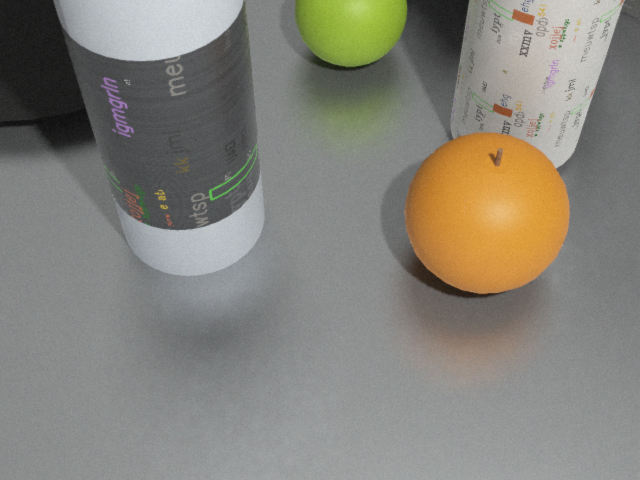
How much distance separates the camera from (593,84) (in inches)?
18.44

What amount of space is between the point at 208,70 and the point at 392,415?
18.0cm

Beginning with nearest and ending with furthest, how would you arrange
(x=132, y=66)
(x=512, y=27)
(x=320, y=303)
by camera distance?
(x=132, y=66) → (x=512, y=27) → (x=320, y=303)

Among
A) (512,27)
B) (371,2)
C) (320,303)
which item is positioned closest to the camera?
(512,27)

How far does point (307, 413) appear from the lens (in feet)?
1.418

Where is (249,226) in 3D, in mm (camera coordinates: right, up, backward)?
(-36, 7, -472)

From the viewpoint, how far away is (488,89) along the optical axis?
1.530ft

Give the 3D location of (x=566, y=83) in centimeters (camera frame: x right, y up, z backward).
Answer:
(12.0, 7.6, -45.1)

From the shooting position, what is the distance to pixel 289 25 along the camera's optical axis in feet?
1.927

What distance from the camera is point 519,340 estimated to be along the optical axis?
17.88 inches

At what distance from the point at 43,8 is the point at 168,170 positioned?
24.4 cm

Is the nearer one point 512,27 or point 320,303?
point 512,27

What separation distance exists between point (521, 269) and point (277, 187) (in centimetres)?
14.9

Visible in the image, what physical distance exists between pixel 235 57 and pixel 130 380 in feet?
0.541

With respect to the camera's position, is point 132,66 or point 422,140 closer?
point 132,66

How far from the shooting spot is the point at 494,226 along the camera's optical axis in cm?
41.6

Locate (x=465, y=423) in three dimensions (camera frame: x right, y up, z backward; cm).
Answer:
(6.7, -8.5, -42.9)

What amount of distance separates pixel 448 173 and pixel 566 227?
6.3 cm

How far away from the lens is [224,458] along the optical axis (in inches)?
16.53

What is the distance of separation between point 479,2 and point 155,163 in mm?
171

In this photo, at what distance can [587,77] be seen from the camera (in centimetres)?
45.5

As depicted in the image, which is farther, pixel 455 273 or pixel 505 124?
pixel 505 124

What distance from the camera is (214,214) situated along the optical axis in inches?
17.40
